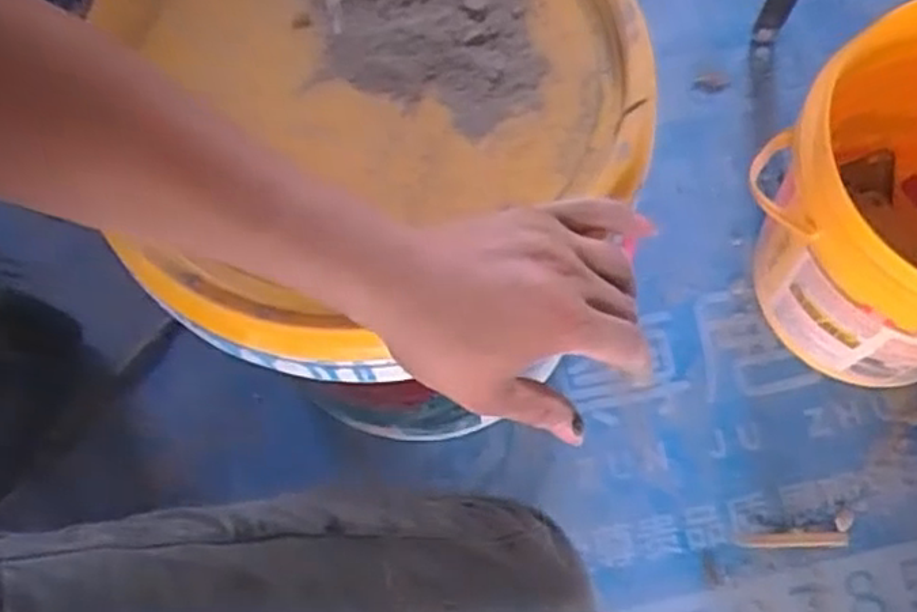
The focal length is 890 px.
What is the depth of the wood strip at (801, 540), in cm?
73.3
